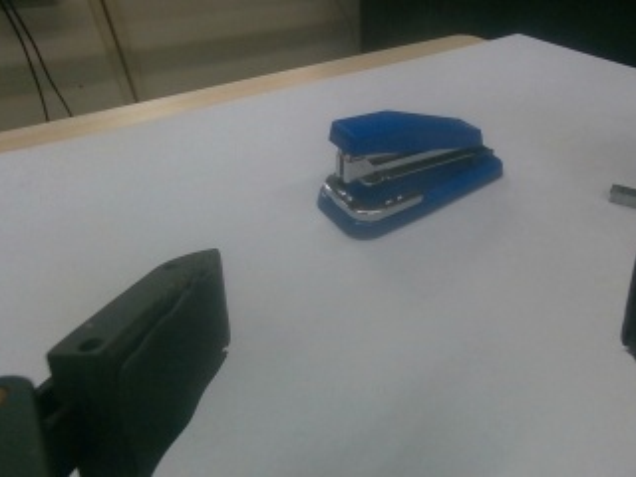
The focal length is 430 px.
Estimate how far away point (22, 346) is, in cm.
19.3
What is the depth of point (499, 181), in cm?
31.3
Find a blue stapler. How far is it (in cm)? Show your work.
Pixel: (412, 159)
Edge pixels: (319, 197), (468, 123)
Size in the image = √((468 - 319)² + (197 - 123)²) = 166 px
Real size ≈ 11.3 cm
Distance from the camera = focal length × real size / size in the image = 430 × 11.3 / 166 = 29.3 cm
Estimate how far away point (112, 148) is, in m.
0.33
